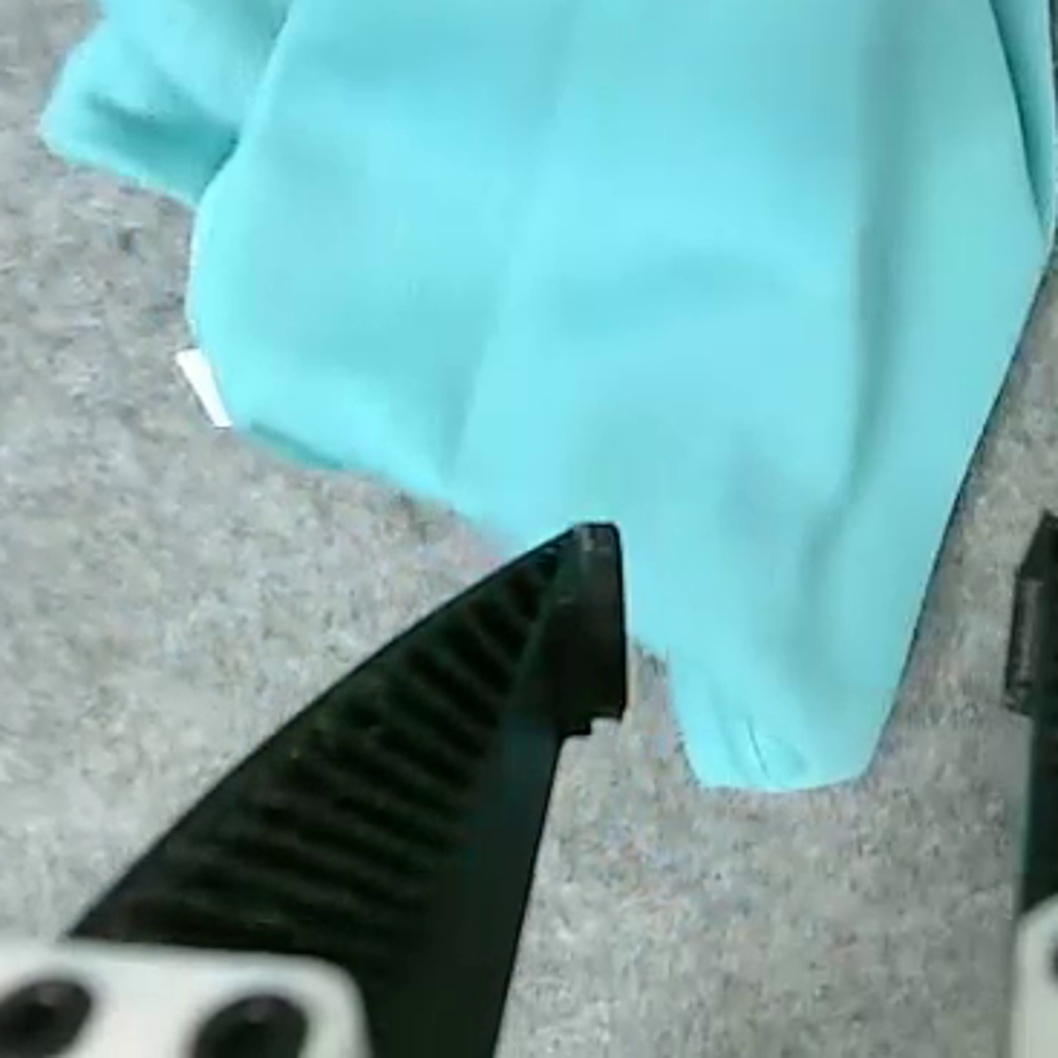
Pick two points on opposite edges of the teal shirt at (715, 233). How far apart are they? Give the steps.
Real size ≈ 15.4 cm
Endpoints: (191, 233), (1053, 233)
Size in the image = 1053 - 191 = 862 px
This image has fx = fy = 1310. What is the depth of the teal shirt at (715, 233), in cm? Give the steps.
Distance from the camera = focal length × real size / size in the image = 1310 × 15.4 / 862 = 23.4 cm
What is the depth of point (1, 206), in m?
0.236
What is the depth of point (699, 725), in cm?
25.8
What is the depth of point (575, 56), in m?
0.230
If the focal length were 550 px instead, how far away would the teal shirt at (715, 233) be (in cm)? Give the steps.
Distance from the camera = focal length × real size / size in the image = 550 × 15.4 / 862 = 9.8 cm
